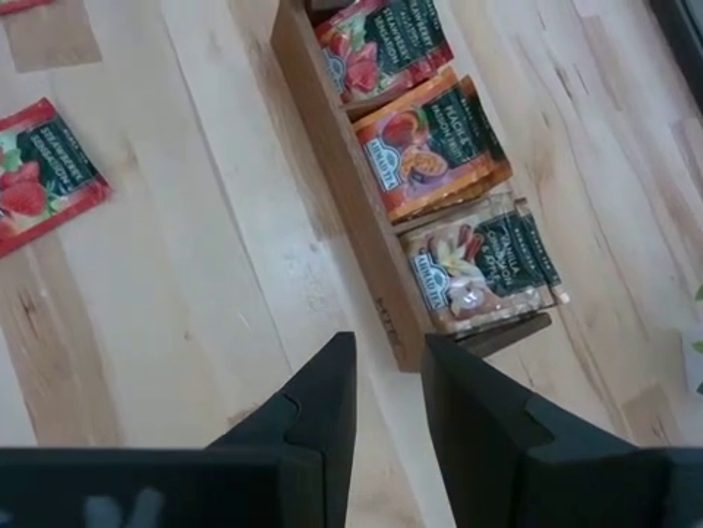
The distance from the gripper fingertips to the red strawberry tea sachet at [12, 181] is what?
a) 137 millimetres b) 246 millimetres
b
